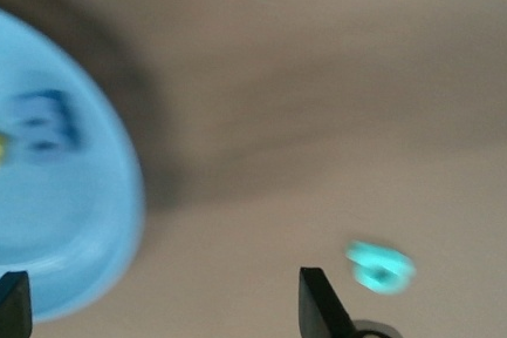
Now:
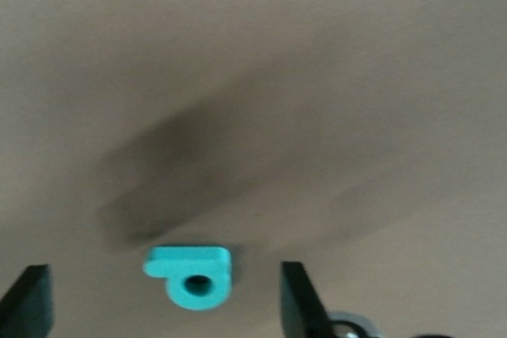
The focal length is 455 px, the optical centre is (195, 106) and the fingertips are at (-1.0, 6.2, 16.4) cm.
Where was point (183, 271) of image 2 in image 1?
[374, 263]
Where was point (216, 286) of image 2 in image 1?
[393, 278]
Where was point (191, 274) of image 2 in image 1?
[379, 266]
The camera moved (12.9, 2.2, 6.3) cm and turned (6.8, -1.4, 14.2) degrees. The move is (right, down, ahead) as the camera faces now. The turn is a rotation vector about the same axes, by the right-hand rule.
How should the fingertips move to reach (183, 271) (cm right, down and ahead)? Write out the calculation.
Match in image 1: (374, 263)
Lens distortion: small
Without the rotation = (374, 263) rotated by (-6.8, 1.4, -14.2) degrees = (437, 274)
Shift in x = 437 - 183 = 254 px
Pixels from centre = 437 - 195 = 242 px
Depth = (focal length × move right - pixels from centre × move ahead) / shift = (455 × 12.9 - 242 × 6.3) / 254 = (5869.5 - 1524.6) / 254 = 4344.9 / 254 = 17.1 cm
Right of the camera = (x - centre x) × depth / focal length = (183 - 195) × 17.1 / 455 = -0.5 cm
Down from the camera = (y - centre y) × depth / focal length = (271 - 106) × 17.1 / 455 = 6.2 cm
From the fingertips = (right, down, depth) - fingertips = (-0.5, 6.2, 17.1) - (-1.0, 6.2, 16.4) = (0.5, 0.0, 0.7) cm
Is that point where the fingertips would close? maybe
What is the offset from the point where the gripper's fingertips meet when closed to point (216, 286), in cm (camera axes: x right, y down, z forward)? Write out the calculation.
Match in image 1: (393, 278)
Lens distortion: small
Without the rotation = (393, 278) rotated by (-6.8, 1.4, -14.2) degrees = (462, 285)
Shift in x = 462 - 216 = 246 px
Pixels from centre = 462 - 195 = 267 px
Depth = (focal length × move right - pixels from centre × move ahead) / shift = (455 × 12.9 - 267 × 6.3) / 246 = (5869.5 - 1682.1) / 246 = 4187.4 / 246 = 17.0 cm
Right of the camera = (x - centre x) × depth / focal length = (216 - 195) × 17.0 / 455 = 0.8 cm
Down from the camera = (y - centre y) × depth / focal length = (286 - 106) × 17.0 / 455 = 6.7 cm
From the fingertips = (right, down, depth) - fingertips = (0.8, 6.7, 17.0) - (-1.0, 6.2, 16.4) = (1.8, 0.5, 0.6) cm
Is that point where the fingertips would close? maybe
